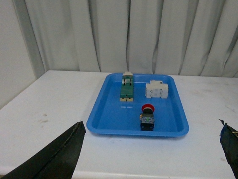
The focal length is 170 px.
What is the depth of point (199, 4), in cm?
57.4
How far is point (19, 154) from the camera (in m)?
0.388
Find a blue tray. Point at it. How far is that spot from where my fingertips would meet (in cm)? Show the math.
Where the fingertips would meet: pixel (150, 123), depth ≈ 10.2 cm
Blue tray: pixel (110, 119), depth ≈ 48.9 cm
Ahead = object depth - fingertip depth = 48.9 - 10.2 = 38.7 cm
Right of the fingertips ≈ -8.0 cm
Down from the fingertips ≈ 7.0 cm
Distance = sqrt(ahead^2 + right^2 + down^2) = sqrt(38.7^2 + (-8.0)^2 + 7.0^2) = 40.1 cm
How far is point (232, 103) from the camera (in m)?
0.576
